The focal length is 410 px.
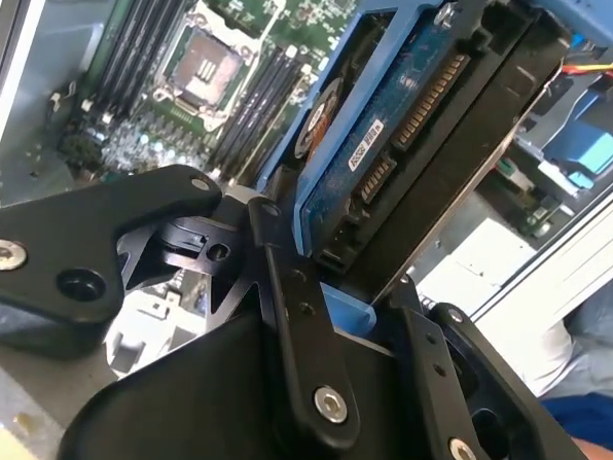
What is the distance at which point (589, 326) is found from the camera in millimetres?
1030

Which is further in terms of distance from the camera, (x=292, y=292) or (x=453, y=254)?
(x=453, y=254)

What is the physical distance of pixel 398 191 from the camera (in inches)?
4.13

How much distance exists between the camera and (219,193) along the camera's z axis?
0.376 ft

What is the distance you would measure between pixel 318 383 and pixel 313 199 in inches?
2.74

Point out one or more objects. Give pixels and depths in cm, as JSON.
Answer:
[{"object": "disk", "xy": [421, 132], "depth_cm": 10.1}]

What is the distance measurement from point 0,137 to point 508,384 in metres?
0.34

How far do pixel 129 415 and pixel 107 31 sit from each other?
0.41 meters

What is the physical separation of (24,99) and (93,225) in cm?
28.8

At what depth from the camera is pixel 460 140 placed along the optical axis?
9.9 cm

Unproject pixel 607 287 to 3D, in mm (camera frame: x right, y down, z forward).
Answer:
(757, 145, 1019)

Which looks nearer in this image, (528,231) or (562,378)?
(528,231)

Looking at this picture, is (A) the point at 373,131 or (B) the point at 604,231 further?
(B) the point at 604,231

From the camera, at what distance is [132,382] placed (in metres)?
0.07

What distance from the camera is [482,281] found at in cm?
35.5

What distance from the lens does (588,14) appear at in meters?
0.09

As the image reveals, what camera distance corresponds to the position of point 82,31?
1.108 feet

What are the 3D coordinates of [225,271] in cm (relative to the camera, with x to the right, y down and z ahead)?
(-2.3, 1.2, 11.7)
